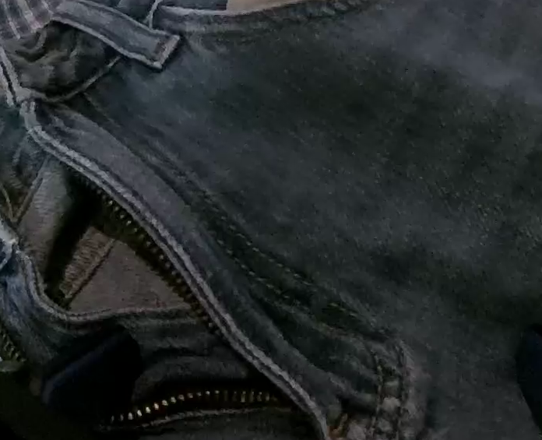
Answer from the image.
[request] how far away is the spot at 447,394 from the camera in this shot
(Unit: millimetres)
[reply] 137 mm.
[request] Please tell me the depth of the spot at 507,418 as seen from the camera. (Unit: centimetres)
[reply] 13.1 cm.
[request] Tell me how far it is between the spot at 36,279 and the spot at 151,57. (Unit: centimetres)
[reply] 8.0 cm.
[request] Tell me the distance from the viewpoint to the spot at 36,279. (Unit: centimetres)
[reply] 15.5 cm.
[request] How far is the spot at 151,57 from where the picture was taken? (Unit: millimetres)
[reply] 183 mm.
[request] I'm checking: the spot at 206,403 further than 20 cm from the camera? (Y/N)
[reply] N.
